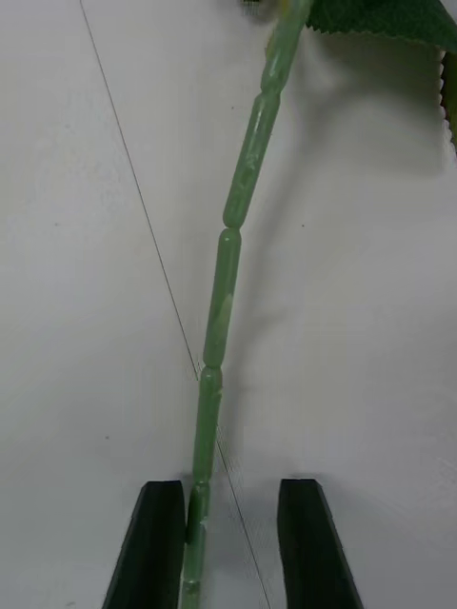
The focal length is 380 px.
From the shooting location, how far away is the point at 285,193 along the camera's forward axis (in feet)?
0.314

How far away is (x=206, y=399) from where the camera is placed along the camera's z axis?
0.335 feet

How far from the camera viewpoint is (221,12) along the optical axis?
9.3cm

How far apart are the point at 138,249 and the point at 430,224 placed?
0.075 meters

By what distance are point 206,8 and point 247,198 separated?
49 mm

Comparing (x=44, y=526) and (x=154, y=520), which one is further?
(x=44, y=526)

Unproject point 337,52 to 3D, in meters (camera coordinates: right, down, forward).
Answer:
(0.028, -0.062, 0.090)

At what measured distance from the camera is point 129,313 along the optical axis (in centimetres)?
10.5

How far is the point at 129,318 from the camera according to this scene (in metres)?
0.105

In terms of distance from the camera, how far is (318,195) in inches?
3.72

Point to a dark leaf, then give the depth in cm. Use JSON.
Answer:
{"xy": [390, 20], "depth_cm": 7.5}

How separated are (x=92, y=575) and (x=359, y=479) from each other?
88 millimetres

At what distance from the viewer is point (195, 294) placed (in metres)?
0.102

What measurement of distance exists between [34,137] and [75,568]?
131 mm

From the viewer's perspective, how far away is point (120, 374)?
10.7 centimetres

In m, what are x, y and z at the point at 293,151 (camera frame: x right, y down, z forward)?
(0.018, -0.039, 0.094)
